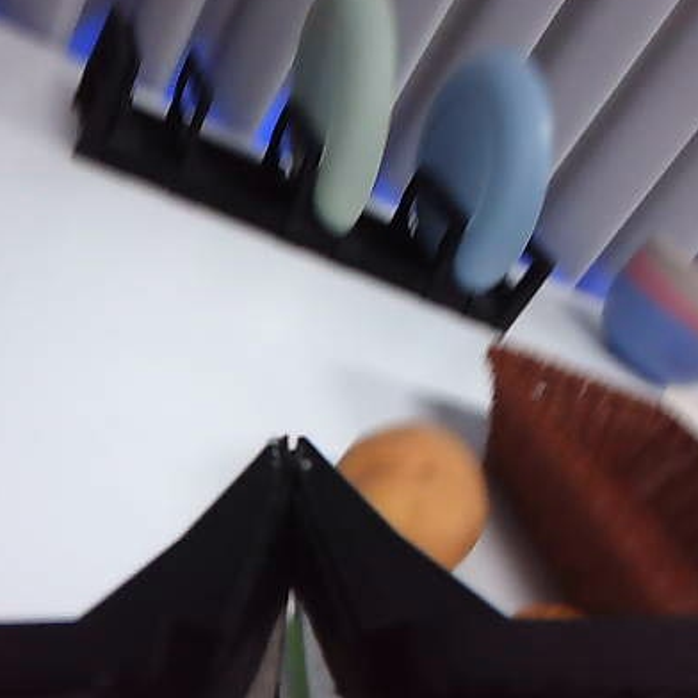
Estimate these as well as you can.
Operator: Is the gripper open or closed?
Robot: The gripper appears to be closed, as its fingertips meet.
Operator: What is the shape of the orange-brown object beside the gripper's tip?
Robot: Rounded, roughly spherical
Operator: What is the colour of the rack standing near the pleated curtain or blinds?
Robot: The rack is black.
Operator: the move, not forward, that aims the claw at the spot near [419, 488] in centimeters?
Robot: Aiming the tool tip at the spot near [419, 488] without moving forward requires 5.1 centimetres right and 10.7 centimetres down.
